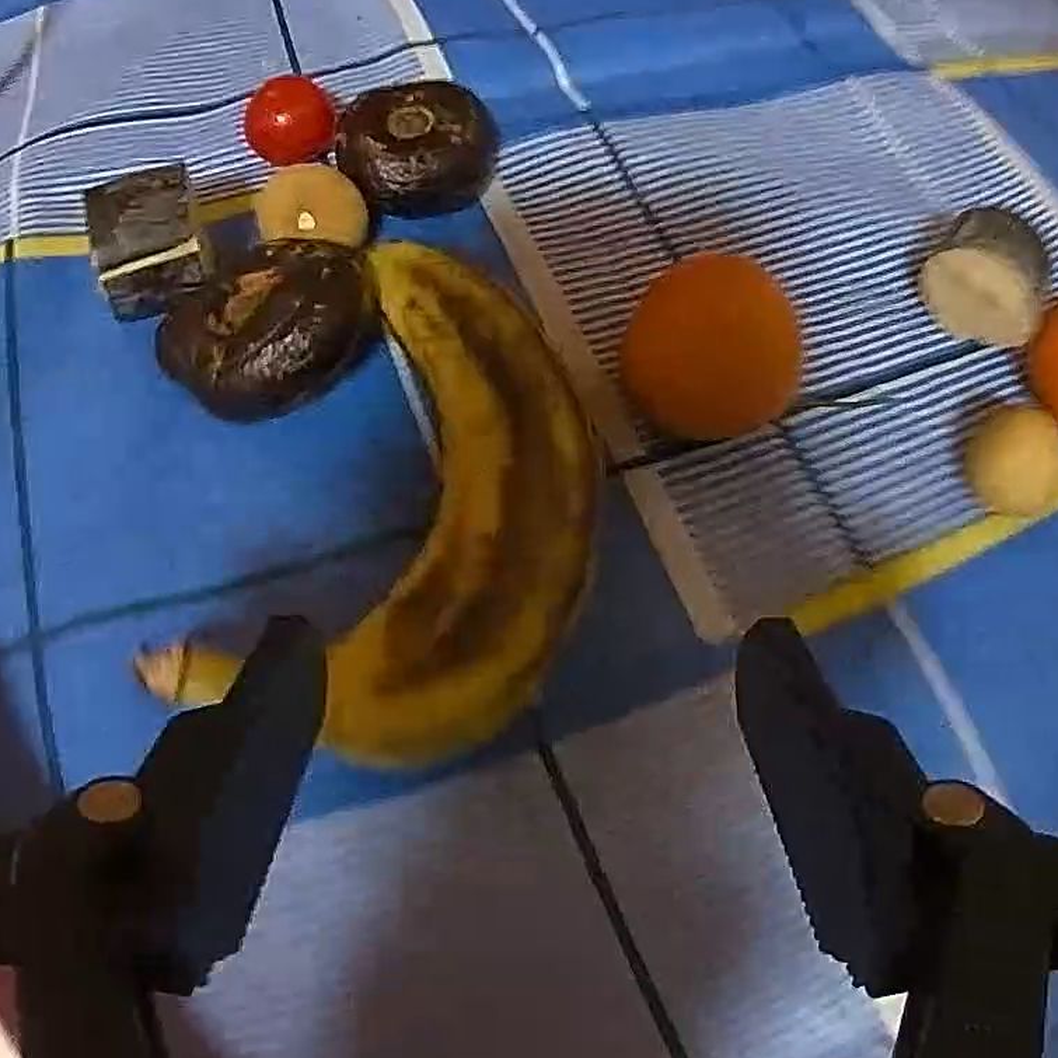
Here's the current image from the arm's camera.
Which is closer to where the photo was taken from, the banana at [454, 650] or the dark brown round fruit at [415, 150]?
That would be the banana.
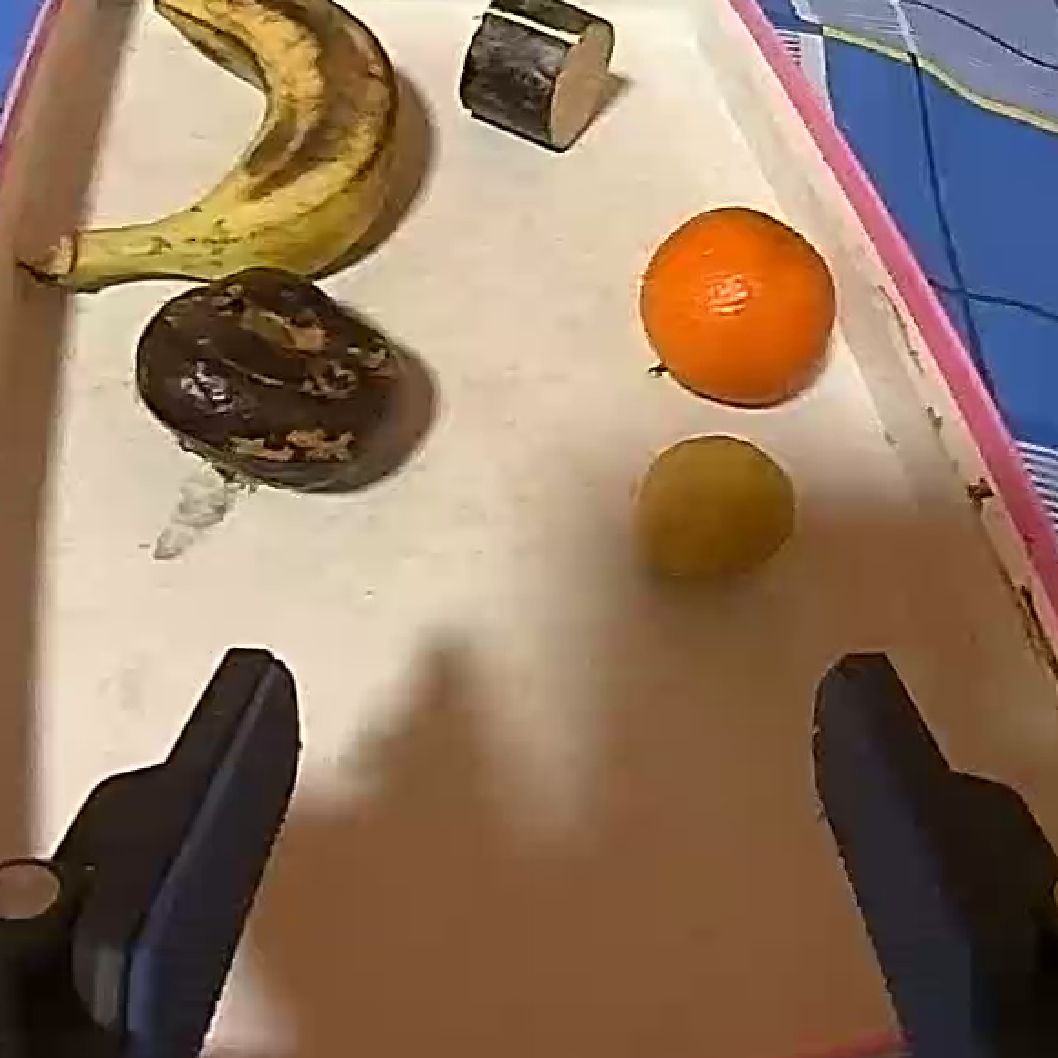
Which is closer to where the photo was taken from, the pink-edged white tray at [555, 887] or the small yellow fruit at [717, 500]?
That would be the pink-edged white tray.
